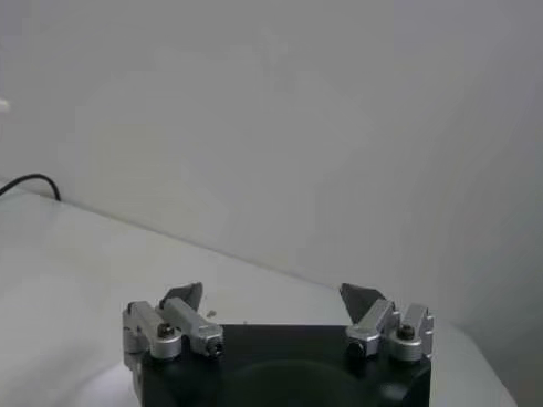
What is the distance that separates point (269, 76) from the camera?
1.519 ft

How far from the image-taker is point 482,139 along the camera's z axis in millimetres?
441

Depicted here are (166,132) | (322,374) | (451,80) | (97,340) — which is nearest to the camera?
(322,374)

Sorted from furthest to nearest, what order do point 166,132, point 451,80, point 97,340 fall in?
point 166,132, point 451,80, point 97,340

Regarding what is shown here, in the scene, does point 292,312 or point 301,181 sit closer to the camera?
point 292,312

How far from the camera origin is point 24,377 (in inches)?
10.28

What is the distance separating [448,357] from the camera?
44.3cm

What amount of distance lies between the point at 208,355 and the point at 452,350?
1.402 ft

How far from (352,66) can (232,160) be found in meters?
0.193

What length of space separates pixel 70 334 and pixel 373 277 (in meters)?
0.379

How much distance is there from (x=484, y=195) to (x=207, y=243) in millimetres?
377

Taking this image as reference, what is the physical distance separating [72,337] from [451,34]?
0.502 metres

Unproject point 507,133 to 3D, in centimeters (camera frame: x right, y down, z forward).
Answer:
(27.6, -8.2, 43.5)

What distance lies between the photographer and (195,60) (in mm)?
478

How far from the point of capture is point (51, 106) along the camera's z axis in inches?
20.57

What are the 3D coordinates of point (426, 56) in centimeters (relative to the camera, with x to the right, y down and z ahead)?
(17.9, -17.0, 42.7)

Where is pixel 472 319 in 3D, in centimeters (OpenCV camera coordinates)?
(27.6, 15.9, 50.5)

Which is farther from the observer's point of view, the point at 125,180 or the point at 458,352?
the point at 125,180

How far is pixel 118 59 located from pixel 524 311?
2.124ft

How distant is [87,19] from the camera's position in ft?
1.608

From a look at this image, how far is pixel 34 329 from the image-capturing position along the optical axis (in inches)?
12.04

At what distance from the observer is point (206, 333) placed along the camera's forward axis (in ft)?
0.475

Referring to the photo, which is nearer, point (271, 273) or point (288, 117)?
point (288, 117)
